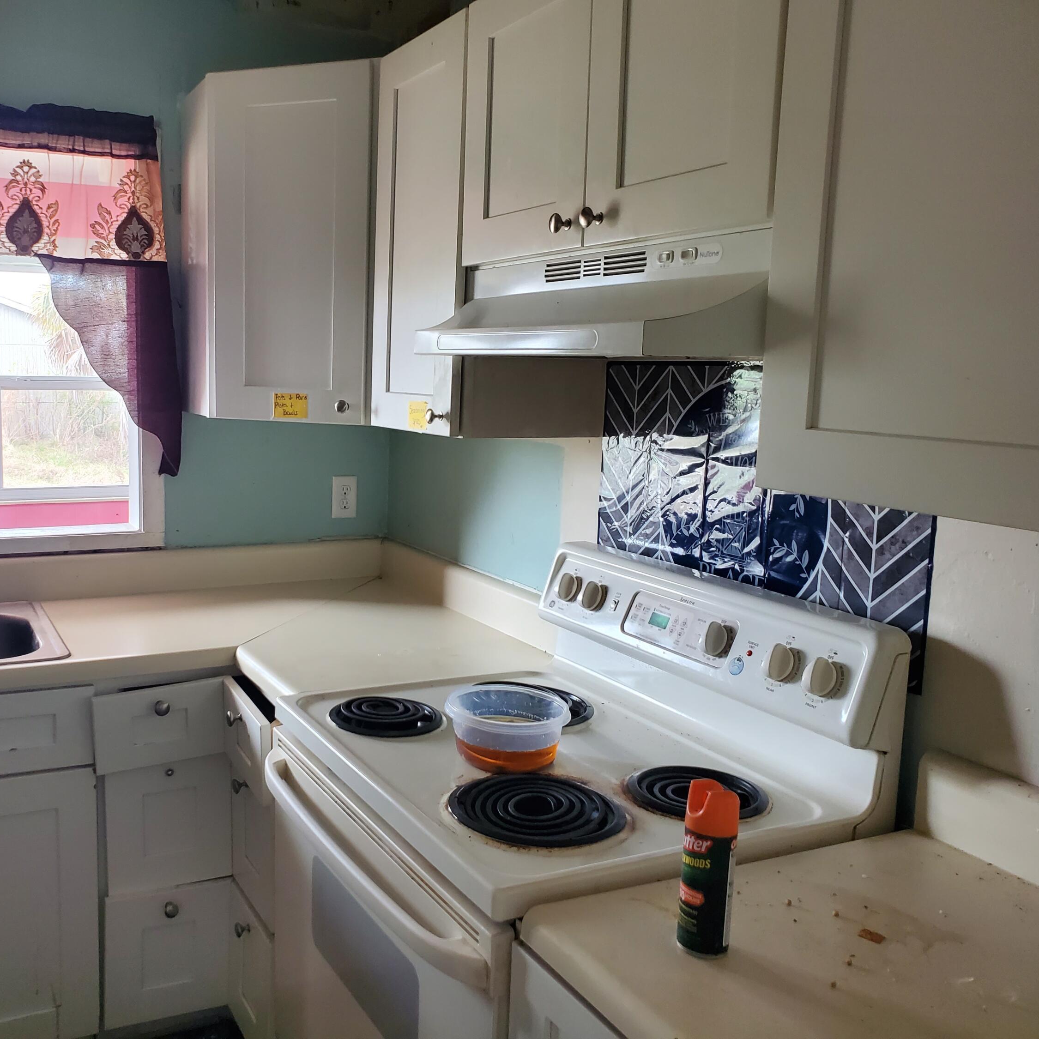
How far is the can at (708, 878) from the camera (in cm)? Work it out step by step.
Opposite edges: (714, 780), (700, 955)
Real size ≈ 18.6 cm
Size in the image = sqrt((714 - 700)^2 + (955 - 780)^2) = 176 px
Focal length ≈ 1040 px
Distance = focal length * real size / size in the image = 1040 * 18.6 / 176 = 109.9 cm
